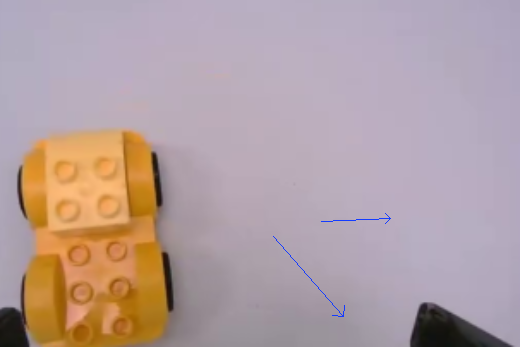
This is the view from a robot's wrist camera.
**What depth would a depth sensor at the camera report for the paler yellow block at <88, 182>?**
The depth is 165 mm.

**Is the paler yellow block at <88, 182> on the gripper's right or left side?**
Left, no doubt.

